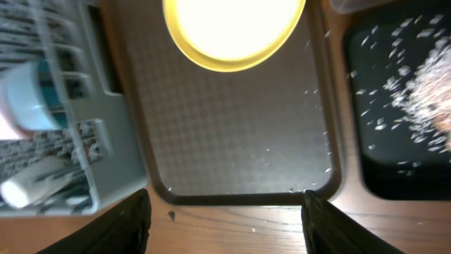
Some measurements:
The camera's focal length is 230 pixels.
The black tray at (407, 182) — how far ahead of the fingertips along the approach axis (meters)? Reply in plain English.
The black tray at (407, 182) lies ahead of the gripper tips, along the gripper axis, by 0.135 meters.

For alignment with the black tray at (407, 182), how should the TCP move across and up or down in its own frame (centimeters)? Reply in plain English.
To line the gripper up with the black tray at (407, 182) in its own frame, it should move 20.6 centimeters to the right and 9.2 centimeters down.

